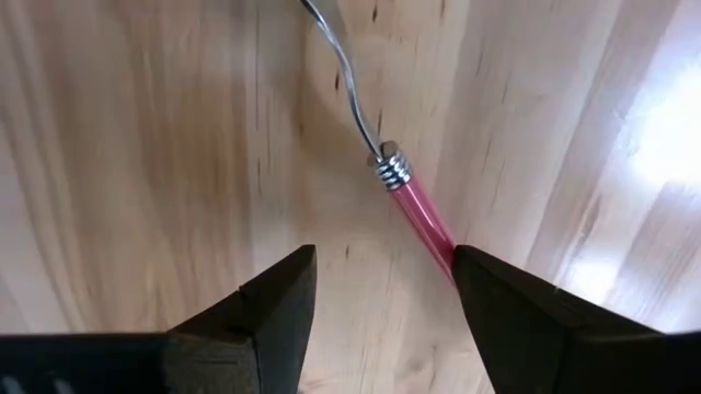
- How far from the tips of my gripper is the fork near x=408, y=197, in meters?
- 0.020 meters
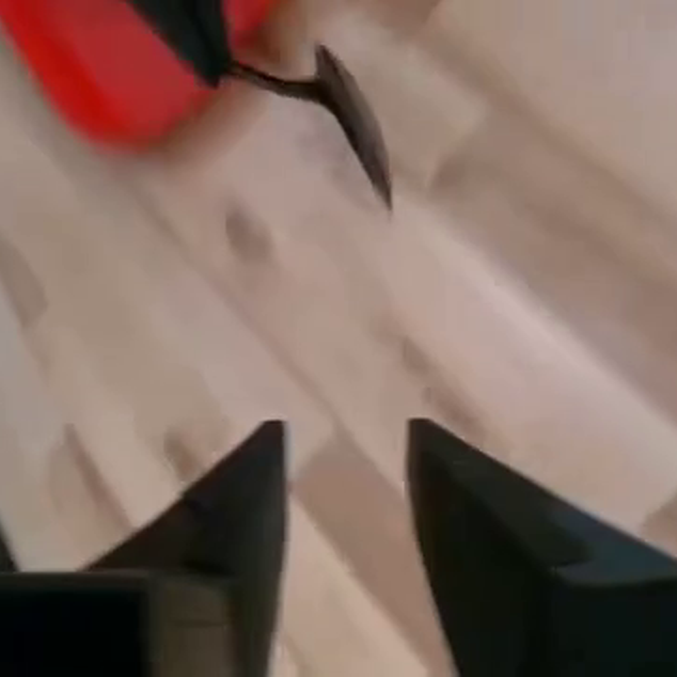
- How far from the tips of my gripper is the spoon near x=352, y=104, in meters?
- 0.210 meters
